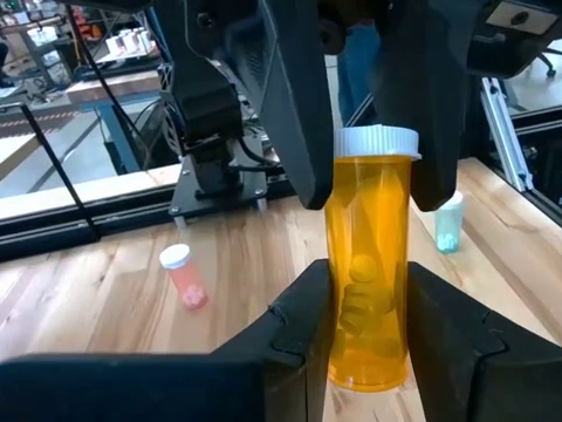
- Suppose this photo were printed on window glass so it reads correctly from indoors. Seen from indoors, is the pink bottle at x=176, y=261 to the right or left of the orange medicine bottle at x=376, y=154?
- Left
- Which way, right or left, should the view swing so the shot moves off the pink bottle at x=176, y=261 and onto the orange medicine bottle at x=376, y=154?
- Right
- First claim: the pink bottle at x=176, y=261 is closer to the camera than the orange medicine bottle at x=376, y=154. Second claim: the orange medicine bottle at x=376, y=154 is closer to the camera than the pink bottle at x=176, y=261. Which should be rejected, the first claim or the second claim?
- The first claim
